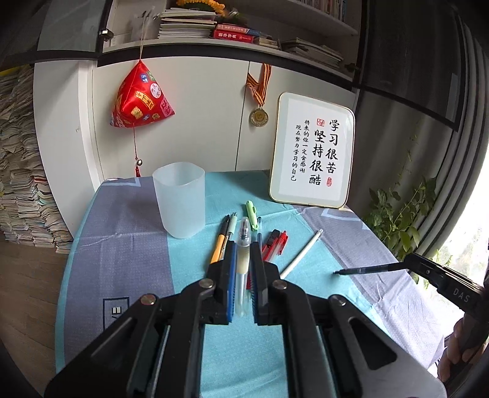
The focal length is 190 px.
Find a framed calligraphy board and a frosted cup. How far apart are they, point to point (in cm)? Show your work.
Framed calligraphy board: pixel (313, 151), depth ≈ 37.6 cm
Frosted cup: pixel (179, 199), depth ≈ 23.2 cm
Gap in the image plane ≈ 25.2 cm
Depth gap = 37.6 - 23.2 = 14.4 cm
Total distance = √(gap in the image plane² + depth gap²) = √(25.2² + 14.4²) = 29.0 cm
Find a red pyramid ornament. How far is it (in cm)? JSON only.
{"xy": [141, 98], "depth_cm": 35.7}
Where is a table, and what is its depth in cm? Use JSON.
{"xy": [128, 250], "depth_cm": 23.5}
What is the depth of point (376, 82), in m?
0.538
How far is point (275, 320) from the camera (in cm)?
6.6
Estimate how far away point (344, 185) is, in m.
0.393
